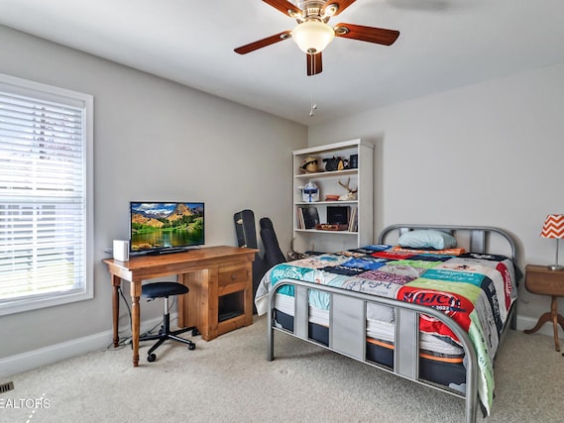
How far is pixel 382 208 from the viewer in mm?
4039

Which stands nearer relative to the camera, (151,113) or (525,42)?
(525,42)

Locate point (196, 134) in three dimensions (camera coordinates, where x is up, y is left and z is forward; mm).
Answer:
(851, 939, 3387)

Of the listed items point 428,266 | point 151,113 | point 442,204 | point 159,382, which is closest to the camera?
point 159,382

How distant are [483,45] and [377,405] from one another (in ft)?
9.14

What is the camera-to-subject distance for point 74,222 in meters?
2.55

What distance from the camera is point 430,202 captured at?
3651 mm

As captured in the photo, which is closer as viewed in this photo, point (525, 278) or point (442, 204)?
point (525, 278)

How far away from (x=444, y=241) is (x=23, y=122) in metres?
3.92

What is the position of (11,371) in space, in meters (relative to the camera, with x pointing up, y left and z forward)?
(-1.16, 1.96, 2.21)

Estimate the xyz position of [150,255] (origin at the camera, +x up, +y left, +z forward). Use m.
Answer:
(-0.40, 1.21, 2.82)

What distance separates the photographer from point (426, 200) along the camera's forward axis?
145 inches

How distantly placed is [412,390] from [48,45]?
3683 millimetres

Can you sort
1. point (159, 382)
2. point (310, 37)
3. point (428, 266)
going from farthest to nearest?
point (428, 266)
point (159, 382)
point (310, 37)

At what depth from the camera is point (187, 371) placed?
7.46ft

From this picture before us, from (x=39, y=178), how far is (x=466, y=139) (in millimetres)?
4061

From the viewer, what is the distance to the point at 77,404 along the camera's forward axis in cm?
188

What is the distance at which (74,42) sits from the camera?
241 centimetres

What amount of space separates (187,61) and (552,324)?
414 centimetres

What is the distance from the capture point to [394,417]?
1789 millimetres

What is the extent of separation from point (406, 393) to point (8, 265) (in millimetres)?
2922

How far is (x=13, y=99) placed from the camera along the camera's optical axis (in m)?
2.26
